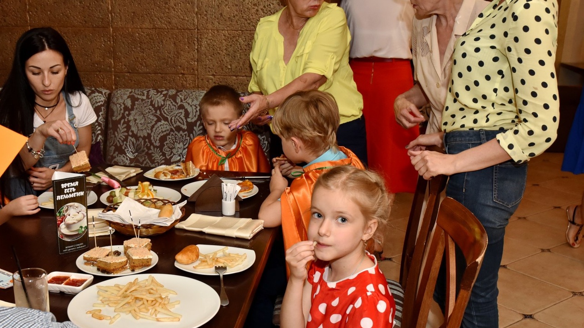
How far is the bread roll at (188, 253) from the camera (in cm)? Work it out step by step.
Edge pixels: (175, 256), (199, 256)
Actual span ≈ 7.1 cm
Apparent span = 199 - 175 = 24 px
Focal length ≈ 560 px
Depth = focal length * actual span / apparent span = 560 * 7.1 / 24 = 165.7 cm
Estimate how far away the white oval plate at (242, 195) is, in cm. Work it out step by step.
Edge pixels: (181, 188), (258, 191)
Actual span ≈ 33.1 cm
Apparent span = sqrt((258 - 181)^2 + (191 - 188)^2) = 77 px
Depth = focal length * actual span / apparent span = 560 * 33.1 / 77 = 240.7 cm
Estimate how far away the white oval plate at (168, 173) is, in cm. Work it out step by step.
Edge pixels: (143, 175), (199, 170)
Actual span ≈ 26.5 cm
Apparent span = sqrt((199 - 143)^2 + (175 - 170)^2) = 56 px
Depth = focal length * actual span / apparent span = 560 * 26.5 / 56 = 265.0 cm
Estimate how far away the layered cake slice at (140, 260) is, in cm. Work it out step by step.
Edge pixels: (126, 256), (152, 256)
Actual span ≈ 7.6 cm
Apparent span = 152 - 126 = 26 px
Depth = focal length * actual span / apparent span = 560 * 7.6 / 26 = 163.7 cm
